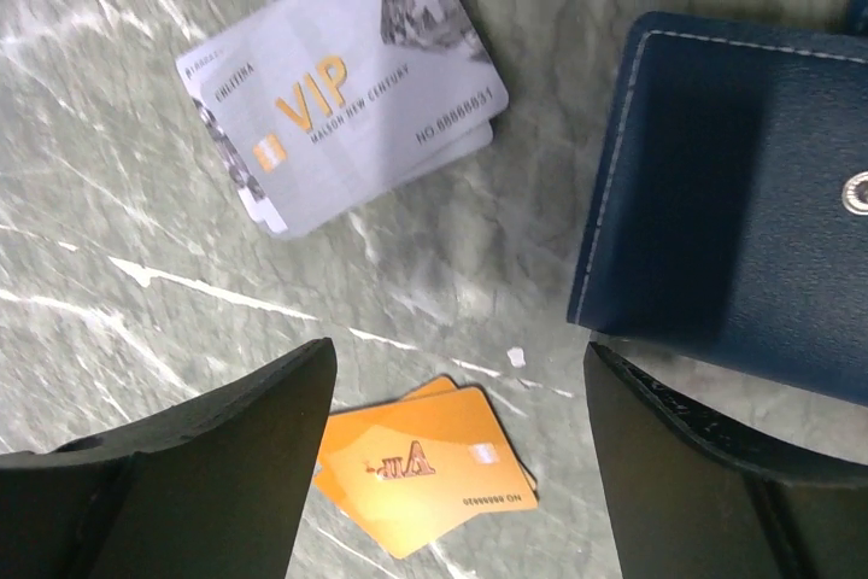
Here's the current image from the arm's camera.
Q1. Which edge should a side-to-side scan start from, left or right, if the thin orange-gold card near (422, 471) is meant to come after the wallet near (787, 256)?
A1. Right.

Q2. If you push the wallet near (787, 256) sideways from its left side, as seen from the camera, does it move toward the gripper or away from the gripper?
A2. Away from the gripper.

